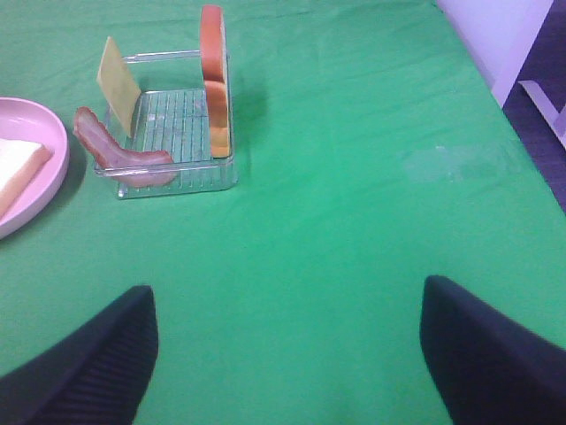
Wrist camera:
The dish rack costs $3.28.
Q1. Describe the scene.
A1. A wide green surface fills most of the view, with a small wire rack near the top left holding a few brown, tan and reddish items. A pink plate with a pale item on it is partly visible at the left edge. Two dark, blurry shapes poke in from the bottom, likely the gripper's fingers.

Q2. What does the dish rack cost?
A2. It costs $3.28.

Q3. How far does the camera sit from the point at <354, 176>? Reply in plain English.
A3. The distance from the camera to the point at <354, 176> is 0.469 m.

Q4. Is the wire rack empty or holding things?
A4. The rack is holding a few items.

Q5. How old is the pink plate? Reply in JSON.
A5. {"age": null, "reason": "can't tell from the photo"}

